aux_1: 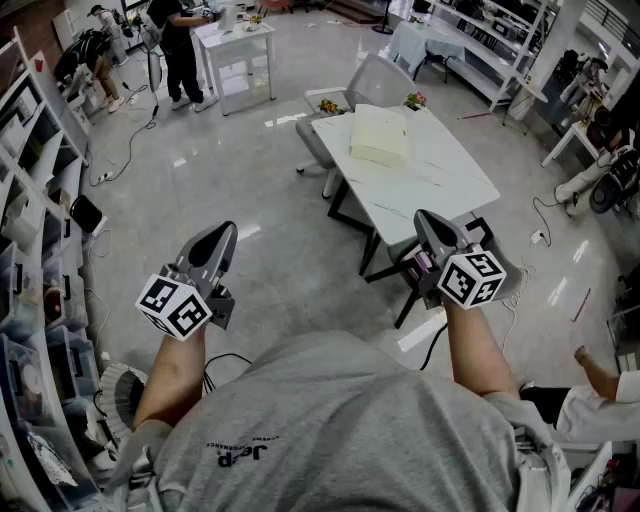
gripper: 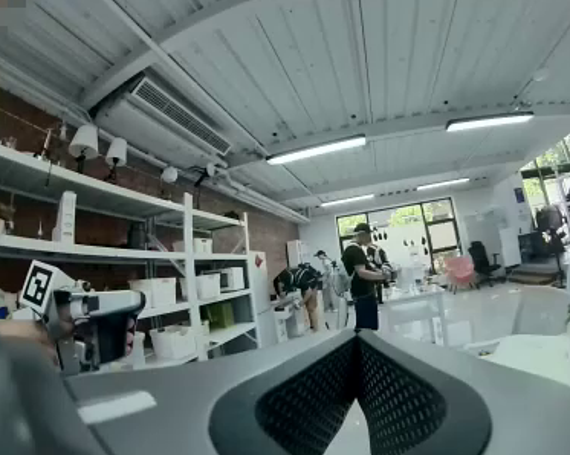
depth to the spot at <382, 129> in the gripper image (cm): 260
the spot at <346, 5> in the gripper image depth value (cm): 122
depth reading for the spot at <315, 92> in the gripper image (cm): 221
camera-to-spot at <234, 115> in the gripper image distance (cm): 258
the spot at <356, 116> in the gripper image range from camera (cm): 259
